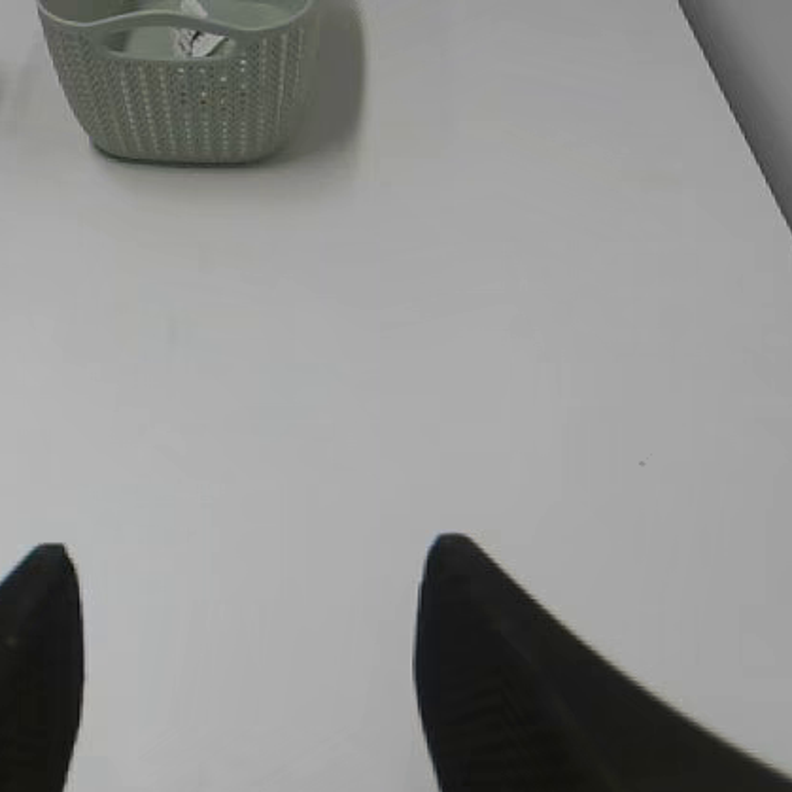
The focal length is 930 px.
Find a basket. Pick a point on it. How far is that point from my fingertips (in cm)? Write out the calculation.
Where the fingertips would meet: at (254, 613), depth ≈ 12.1 cm
Basket: at (148, 103), depth ≈ 48.7 cm
Ahead = object depth - fingertip depth = 48.7 - 12.1 = 36.6 cm
Right of the fingertips ≈ -5.9 cm
Down from the fingertips ≈ -19.1 cm
Total distance = √(ahead² + right² + down²) = √(36.6² + (-5.9)² + (-19.1)²) = 41.7 cm
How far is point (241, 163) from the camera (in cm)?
52.8
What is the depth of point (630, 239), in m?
0.48
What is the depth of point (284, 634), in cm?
35.4
